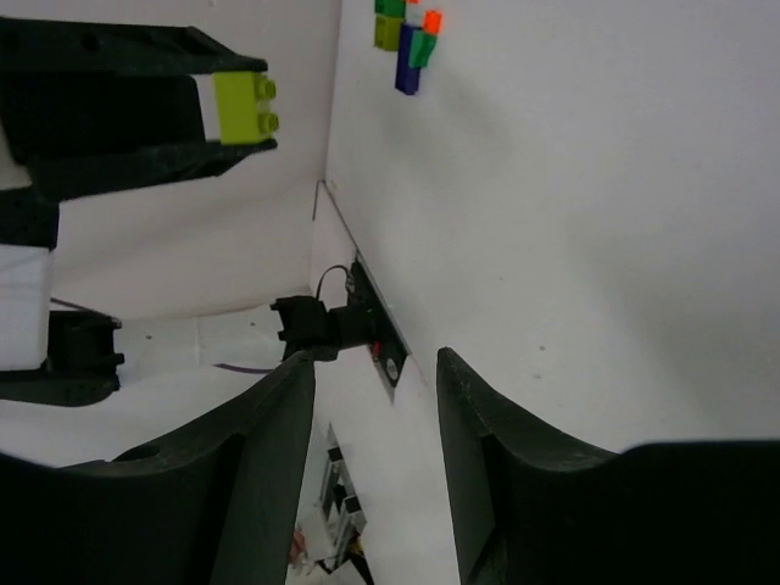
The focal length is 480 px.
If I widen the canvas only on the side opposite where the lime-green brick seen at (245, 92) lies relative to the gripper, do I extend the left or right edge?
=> right
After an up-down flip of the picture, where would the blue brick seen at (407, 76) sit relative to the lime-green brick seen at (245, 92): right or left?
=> right
